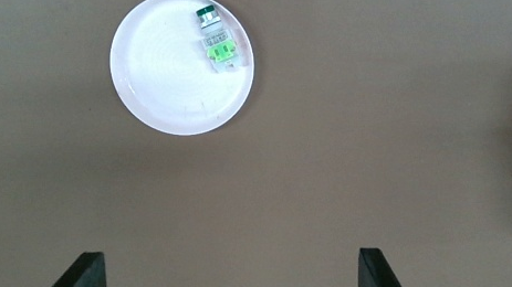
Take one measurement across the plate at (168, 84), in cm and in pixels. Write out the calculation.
Real size ≈ 18.5 cm
Edge pixels: (110, 64), (253, 64)
Size in pixels = 253 - 110 = 143 px
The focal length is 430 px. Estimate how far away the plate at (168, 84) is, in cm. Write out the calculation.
Distance from the camera = focal length * real size / size in pixels = 430 * 18.5 / 143 = 55.6 cm
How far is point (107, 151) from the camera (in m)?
0.589
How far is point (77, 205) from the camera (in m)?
0.607
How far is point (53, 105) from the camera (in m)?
0.578
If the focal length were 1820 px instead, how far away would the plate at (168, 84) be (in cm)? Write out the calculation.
Distance from the camera = focal length * real size / size in pixels = 1820 * 18.5 / 143 = 235.5 cm
